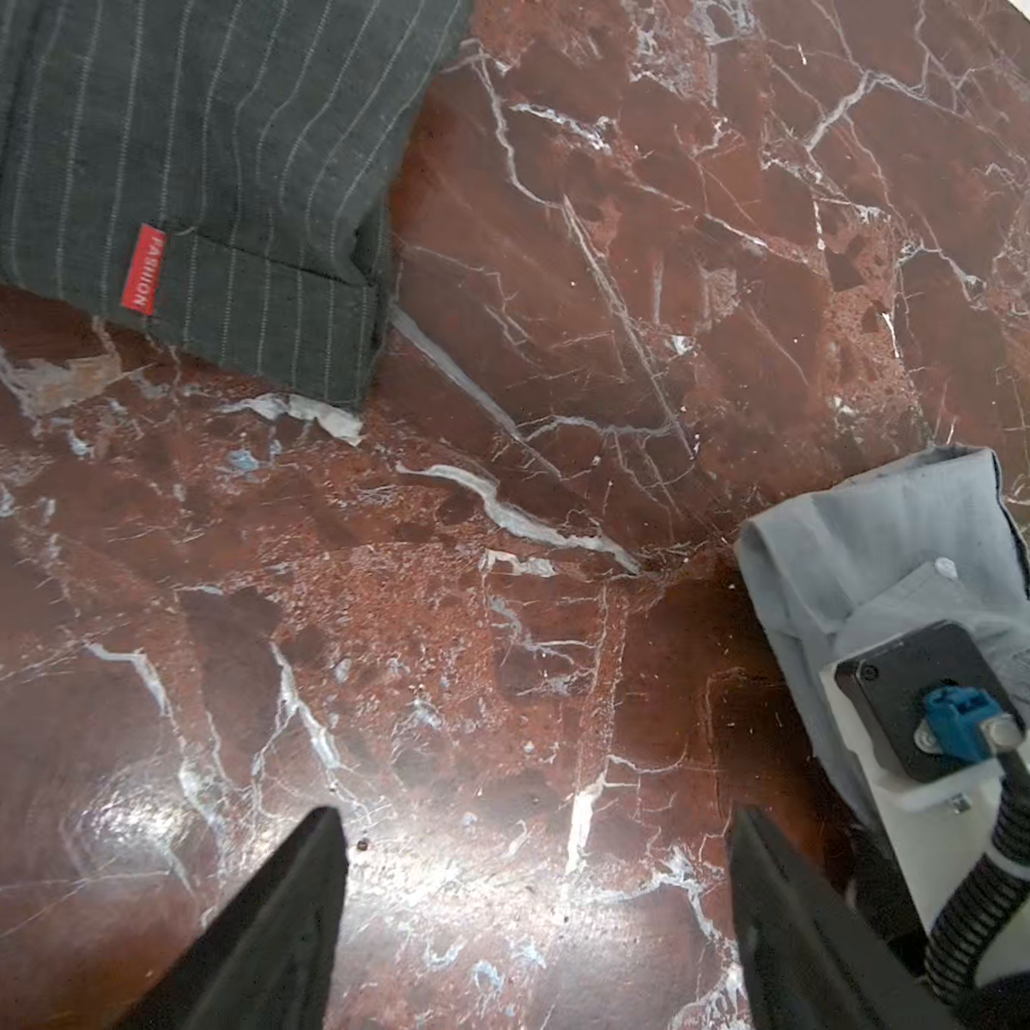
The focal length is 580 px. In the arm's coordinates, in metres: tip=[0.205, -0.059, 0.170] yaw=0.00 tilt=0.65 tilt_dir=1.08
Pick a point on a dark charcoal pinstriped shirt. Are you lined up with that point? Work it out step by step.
Dark charcoal pinstriped shirt: pixel (6, 130)
Spot straight below the gripper: (400, 677)
Gap right in the picture ≈ -0.124 m
Gap up in the picture ≈ 0.163 m
Picture right, in the arm's axes = (cos(yaw), sin(yaw)) = (cos(0.00), sin(0.00)) = (1.000, 0.000)
Picture up, in the arm's axes = (-sin(yaw), cos(yaw)) = (0.000, 1.000)
Move = gap right × picture right + gap up × picture up = -0.124 × (1.000, 0.000) + 0.163 × (0.000, 1.000) = (-0.124, 0.163) m
Target = tip + move = (0.205, -0.059) + (-0.124, 0.163) = (0.081, 0.104) m
Length of the move = √((-0.124)² + 0.163²) = 0.205 m
Lined up (within 0.02 m)? 0.205 ≥ 0.02, so no
